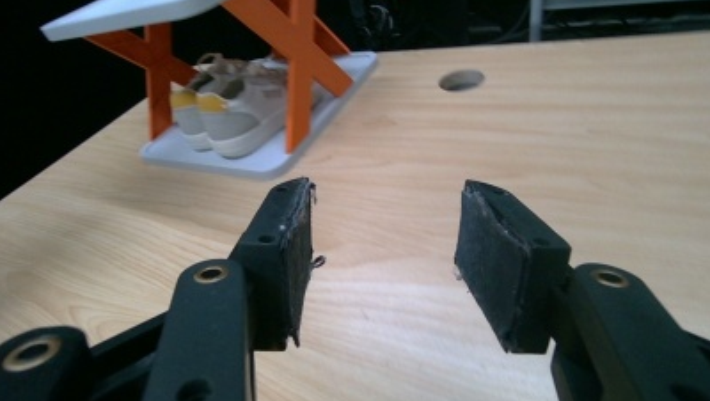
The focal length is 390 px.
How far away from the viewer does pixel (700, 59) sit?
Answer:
Approx. 0.343m.
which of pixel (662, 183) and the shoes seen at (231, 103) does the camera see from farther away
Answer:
The shoes seen at (231, 103).
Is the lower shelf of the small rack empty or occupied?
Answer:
Occupied
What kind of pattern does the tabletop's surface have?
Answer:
It has a light wood-grain pattern.
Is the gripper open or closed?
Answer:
The gripper is open, with a wide gap between its two fingers.
